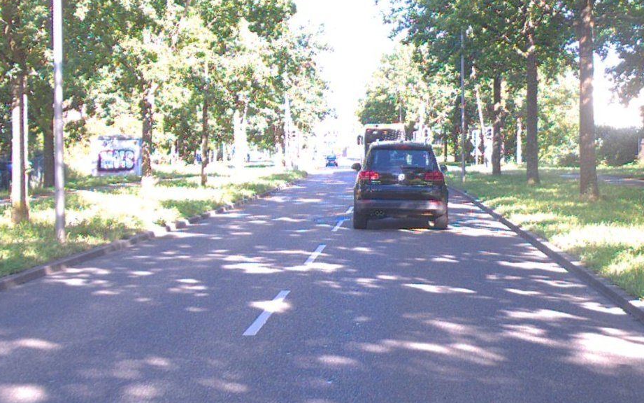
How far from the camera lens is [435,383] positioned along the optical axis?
7489 millimetres

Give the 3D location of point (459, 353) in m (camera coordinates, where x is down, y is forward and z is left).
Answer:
(1.10, 8.53, -1.04)

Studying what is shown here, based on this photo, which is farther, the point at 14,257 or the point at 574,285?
the point at 14,257

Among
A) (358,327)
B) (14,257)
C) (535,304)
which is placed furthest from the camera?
(14,257)

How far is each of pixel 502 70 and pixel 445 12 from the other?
26.5 feet

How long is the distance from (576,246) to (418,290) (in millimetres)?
4293

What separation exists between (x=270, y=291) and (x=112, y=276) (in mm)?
3403

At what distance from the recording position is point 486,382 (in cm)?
744

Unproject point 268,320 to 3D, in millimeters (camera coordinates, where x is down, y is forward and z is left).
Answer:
(1007, 10242, 470)

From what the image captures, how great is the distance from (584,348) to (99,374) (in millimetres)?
3637

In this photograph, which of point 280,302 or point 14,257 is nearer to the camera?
point 280,302

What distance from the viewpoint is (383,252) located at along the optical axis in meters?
17.1

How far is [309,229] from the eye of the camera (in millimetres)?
21884

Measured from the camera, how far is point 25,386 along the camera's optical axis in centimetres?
783

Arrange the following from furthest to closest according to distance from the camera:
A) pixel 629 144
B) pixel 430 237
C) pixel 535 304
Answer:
pixel 629 144
pixel 430 237
pixel 535 304

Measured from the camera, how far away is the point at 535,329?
953 centimetres

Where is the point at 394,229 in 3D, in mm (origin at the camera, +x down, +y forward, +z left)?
(511, 21174, -1368)

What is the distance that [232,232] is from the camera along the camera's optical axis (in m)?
21.7

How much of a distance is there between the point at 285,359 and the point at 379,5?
110 ft

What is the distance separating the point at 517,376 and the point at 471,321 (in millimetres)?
2484

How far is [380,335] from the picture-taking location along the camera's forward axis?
942 cm

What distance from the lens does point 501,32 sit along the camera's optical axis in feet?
133

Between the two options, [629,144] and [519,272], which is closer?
[519,272]
